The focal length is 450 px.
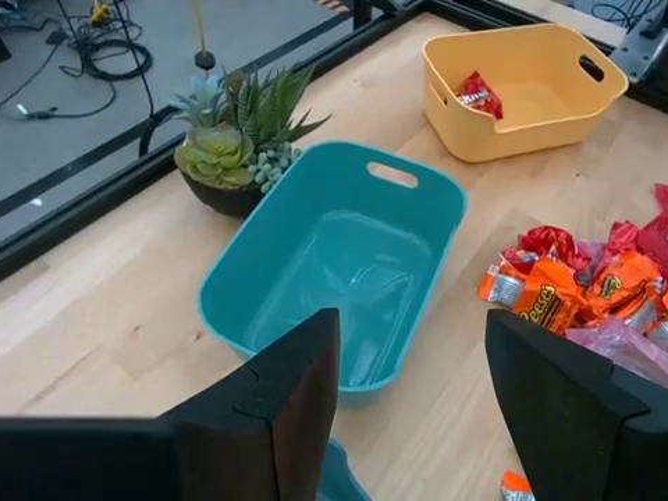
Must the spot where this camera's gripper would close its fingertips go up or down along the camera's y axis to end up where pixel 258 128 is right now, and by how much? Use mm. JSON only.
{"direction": "up", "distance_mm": 124}

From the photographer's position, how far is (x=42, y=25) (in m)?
2.326

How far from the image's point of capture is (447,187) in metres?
0.370

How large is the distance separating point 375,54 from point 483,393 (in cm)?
47.6

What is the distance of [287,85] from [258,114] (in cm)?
3.7

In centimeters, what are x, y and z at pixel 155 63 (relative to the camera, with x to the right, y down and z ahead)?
(-82.5, -86.9, 217.0)

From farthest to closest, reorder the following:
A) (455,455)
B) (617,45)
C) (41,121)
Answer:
(41,121), (617,45), (455,455)

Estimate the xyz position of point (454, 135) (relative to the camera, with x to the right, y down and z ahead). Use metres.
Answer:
(0.129, -0.123, 0.474)

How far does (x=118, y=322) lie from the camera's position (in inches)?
15.09

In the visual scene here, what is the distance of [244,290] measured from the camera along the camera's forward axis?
13.92 inches

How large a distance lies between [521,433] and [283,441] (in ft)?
0.160

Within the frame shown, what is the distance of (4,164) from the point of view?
1744 millimetres

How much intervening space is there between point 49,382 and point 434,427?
0.954 ft

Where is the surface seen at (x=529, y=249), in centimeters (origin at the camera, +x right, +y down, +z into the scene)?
(17.8, -0.1, 39.5)

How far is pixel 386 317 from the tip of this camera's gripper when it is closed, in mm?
272

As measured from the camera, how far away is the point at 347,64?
0.606 metres

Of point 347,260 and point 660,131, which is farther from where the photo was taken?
point 660,131

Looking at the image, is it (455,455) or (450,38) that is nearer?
(455,455)

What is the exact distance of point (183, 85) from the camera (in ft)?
6.760

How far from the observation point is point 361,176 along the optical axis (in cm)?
40.8

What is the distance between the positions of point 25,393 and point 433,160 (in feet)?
1.380

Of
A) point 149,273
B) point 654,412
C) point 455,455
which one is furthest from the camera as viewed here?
point 149,273

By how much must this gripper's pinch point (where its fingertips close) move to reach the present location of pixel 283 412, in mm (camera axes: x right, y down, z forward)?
(-27, 3, -44)

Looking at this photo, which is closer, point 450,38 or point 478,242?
point 478,242

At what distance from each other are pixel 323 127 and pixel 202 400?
49.3cm

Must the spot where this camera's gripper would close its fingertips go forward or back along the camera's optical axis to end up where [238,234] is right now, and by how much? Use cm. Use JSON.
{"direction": "forward", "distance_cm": 22.4}

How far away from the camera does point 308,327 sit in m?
0.093
